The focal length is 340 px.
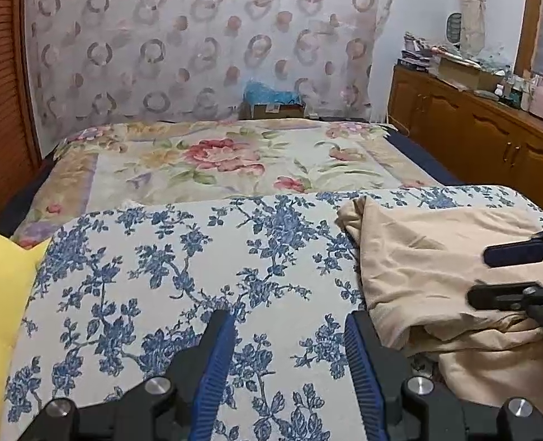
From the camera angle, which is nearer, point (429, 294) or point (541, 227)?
point (429, 294)

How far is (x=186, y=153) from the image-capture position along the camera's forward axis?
3.803 feet

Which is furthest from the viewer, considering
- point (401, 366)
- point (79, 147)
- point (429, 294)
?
point (79, 147)

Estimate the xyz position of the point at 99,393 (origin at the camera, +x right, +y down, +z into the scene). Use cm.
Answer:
(-11.3, 11.0, 18.2)

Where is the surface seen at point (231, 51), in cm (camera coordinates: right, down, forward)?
(-24.5, -100.2, 186.2)

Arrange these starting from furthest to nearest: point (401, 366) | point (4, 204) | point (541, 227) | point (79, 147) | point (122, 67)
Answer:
1. point (122, 67)
2. point (79, 147)
3. point (4, 204)
4. point (541, 227)
5. point (401, 366)

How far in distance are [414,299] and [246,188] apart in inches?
30.13

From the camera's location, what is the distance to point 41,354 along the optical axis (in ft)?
0.648

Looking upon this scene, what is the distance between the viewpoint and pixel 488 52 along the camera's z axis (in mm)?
1673

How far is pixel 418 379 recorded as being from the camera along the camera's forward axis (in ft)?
0.242

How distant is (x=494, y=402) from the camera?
7.04 inches

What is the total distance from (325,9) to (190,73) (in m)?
0.905

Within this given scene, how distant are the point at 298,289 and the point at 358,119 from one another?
6.963 ft

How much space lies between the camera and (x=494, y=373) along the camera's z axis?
0.626 feet

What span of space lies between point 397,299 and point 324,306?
5.9 centimetres

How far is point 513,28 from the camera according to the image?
4.798ft

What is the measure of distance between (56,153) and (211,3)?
4.017ft

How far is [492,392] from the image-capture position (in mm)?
184

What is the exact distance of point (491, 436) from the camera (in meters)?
0.056

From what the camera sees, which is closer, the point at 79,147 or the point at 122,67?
the point at 79,147

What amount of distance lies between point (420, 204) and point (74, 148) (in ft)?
3.849

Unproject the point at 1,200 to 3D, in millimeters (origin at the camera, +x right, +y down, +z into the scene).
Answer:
(-779, -63, 762)
